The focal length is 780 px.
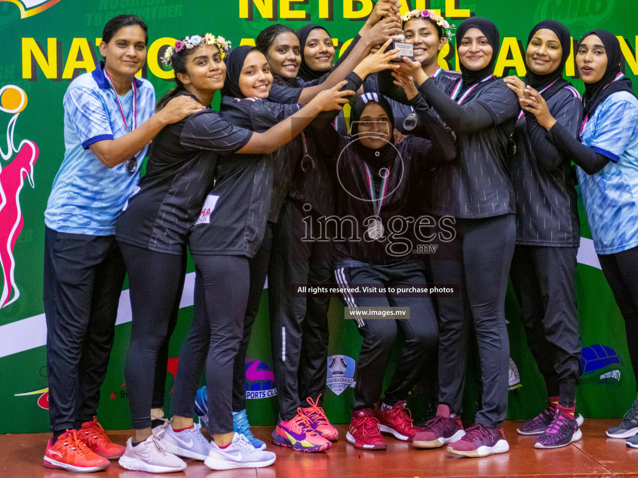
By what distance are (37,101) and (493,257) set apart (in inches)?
92.1

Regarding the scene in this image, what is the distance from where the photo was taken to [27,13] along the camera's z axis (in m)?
3.89

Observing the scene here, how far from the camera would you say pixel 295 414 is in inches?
137

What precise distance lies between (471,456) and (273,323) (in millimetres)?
1018

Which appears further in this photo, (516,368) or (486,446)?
(516,368)

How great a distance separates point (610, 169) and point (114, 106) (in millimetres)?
2153

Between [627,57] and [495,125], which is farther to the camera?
[627,57]

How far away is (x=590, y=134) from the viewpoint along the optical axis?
3.33 meters

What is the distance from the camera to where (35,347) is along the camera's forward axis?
392 centimetres

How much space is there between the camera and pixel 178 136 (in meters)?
3.11

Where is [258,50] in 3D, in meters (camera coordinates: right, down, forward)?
(-0.25, -0.78, 3.21)

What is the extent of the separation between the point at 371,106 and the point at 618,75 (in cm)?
112

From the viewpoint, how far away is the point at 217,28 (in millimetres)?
3914

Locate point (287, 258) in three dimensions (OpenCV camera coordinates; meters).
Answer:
(-0.14, 0.08, 3.42)

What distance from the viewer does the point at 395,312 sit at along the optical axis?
3432 mm

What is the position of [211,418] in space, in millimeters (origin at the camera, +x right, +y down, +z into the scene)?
(-420, 701, 3110)

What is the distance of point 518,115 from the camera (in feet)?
10.8

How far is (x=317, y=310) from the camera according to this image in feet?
11.6

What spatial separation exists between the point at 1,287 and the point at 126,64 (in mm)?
1379

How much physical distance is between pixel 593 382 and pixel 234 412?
1808 mm
